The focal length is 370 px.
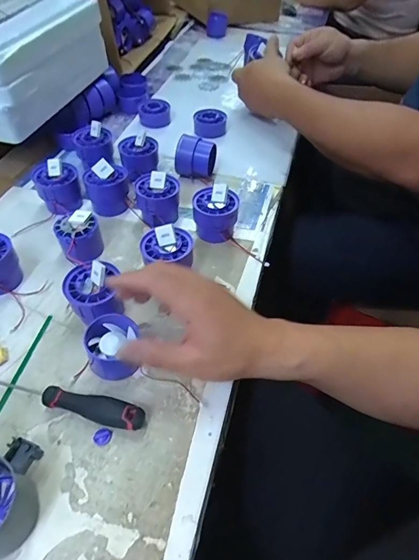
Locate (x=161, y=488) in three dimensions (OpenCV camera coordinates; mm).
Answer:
(-37, 163, 289)

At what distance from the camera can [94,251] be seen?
438 millimetres

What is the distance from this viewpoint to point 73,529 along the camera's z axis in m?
0.27

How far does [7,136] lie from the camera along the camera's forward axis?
0.51 meters

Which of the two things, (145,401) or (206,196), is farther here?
(206,196)

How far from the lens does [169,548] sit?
0.26 m

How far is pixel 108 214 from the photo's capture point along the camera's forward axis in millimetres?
499

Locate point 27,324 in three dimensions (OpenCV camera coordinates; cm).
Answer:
(-19.1, 4.6, 39.0)

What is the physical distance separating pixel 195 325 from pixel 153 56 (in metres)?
0.81

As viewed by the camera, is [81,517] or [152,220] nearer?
[81,517]

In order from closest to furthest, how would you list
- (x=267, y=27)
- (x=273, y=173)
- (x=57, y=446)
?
(x=57, y=446)
(x=273, y=173)
(x=267, y=27)

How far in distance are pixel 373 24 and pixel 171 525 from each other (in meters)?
1.61

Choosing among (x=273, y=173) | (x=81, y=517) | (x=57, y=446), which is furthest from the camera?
(x=273, y=173)

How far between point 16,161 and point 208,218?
1.174ft

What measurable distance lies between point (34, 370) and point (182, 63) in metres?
0.76

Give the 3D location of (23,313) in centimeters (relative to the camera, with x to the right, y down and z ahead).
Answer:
(-19.9, 3.6, 39.8)

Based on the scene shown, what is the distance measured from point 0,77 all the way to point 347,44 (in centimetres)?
58.2

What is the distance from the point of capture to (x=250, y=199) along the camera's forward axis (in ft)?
1.72

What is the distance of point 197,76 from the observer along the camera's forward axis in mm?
796

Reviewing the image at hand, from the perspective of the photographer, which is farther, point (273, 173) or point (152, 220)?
point (273, 173)

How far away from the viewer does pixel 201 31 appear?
98.3 centimetres

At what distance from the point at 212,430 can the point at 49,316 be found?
0.688 ft

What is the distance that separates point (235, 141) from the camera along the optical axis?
624mm
